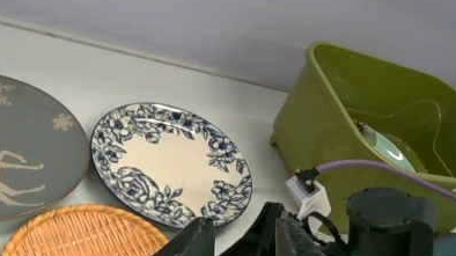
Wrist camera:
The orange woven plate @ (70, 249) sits 34.8 centimetres from the gripper's fingertips.
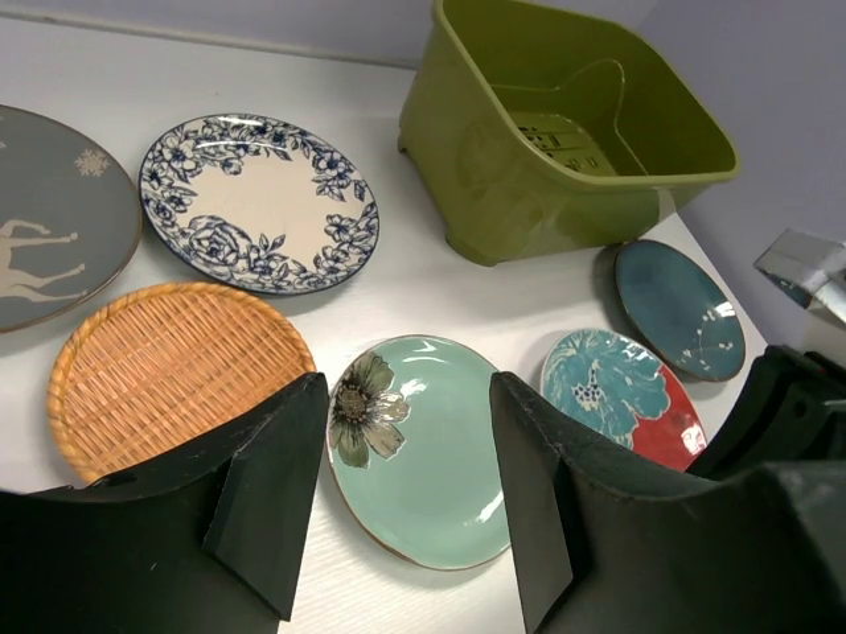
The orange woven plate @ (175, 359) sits 29.3 centimetres from the gripper's fingertips.
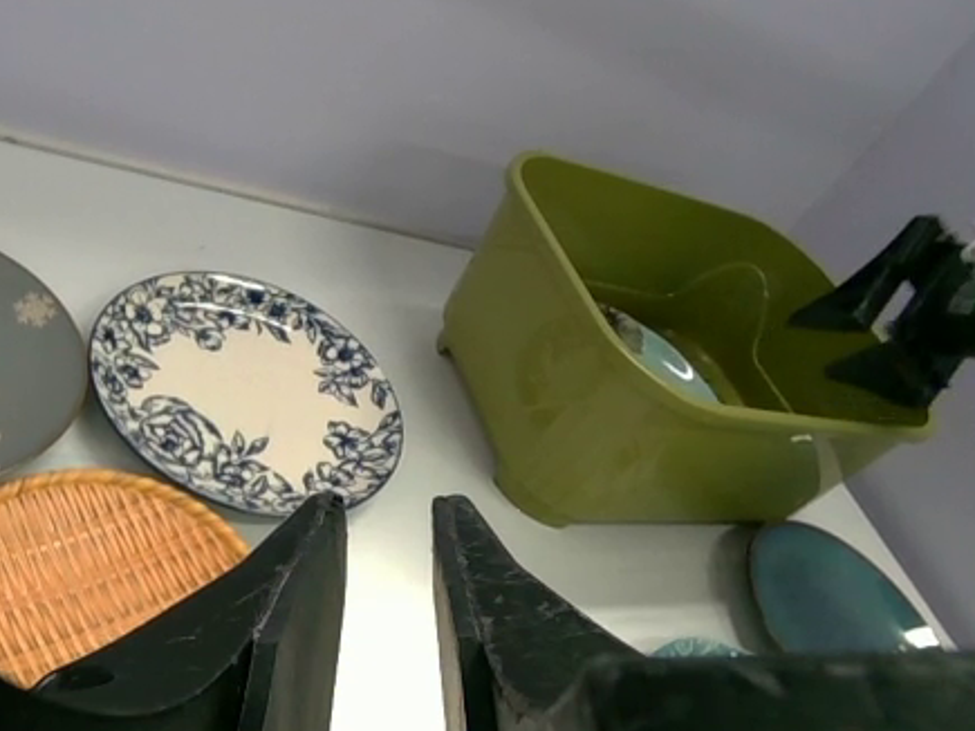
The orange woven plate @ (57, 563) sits 34.6 centimetres from the gripper's fingertips.
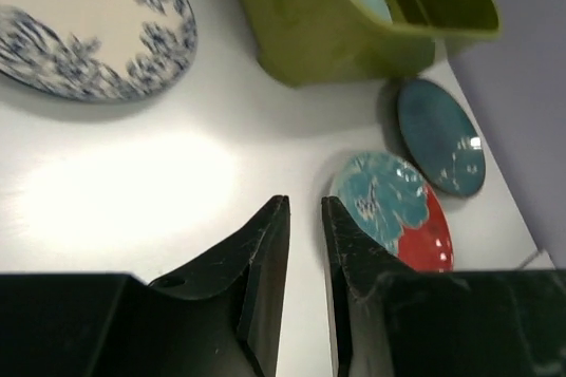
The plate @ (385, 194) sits 40.8 centimetres from the gripper's fingertips.
